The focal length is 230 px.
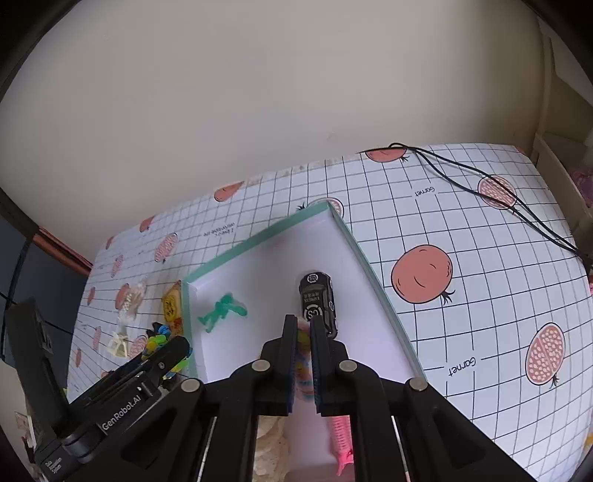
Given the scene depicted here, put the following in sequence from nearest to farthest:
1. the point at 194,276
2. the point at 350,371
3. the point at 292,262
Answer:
the point at 350,371 → the point at 292,262 → the point at 194,276

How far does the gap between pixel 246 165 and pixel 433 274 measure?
0.379m

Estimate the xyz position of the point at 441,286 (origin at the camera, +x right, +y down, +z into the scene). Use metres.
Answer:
(0.142, 0.025, 0.198)

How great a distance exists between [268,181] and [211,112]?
0.172 meters

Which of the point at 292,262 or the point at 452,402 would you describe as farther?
the point at 292,262

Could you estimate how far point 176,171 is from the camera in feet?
1.404

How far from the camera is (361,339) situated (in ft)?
0.669

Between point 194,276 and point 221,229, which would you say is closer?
point 194,276

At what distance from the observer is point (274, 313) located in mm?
249

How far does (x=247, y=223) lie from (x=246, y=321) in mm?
154

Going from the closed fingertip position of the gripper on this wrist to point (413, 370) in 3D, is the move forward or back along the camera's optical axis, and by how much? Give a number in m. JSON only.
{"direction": "forward", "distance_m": 0.041}

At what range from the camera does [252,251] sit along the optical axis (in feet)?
0.960

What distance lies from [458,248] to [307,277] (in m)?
0.171

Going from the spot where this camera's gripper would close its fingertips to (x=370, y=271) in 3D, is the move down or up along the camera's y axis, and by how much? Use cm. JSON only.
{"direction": "up", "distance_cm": 2.7}

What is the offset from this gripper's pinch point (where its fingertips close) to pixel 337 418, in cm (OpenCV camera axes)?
(3.0, 9.4, 2.7)

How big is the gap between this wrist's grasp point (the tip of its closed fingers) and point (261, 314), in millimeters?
136

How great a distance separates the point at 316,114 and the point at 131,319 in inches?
19.69

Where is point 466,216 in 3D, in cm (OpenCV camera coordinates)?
(20.0, -5.4, 21.7)

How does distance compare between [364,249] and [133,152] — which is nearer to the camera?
[364,249]

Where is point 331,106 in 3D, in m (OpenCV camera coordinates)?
(0.051, -0.250, 0.306)

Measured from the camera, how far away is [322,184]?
0.321 meters

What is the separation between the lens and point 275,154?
0.396m

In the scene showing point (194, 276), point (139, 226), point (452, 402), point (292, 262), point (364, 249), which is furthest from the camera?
point (139, 226)

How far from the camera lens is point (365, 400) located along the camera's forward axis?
56 millimetres

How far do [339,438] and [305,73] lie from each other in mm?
445

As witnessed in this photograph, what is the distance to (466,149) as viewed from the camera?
254 millimetres

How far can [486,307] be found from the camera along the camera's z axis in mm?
168
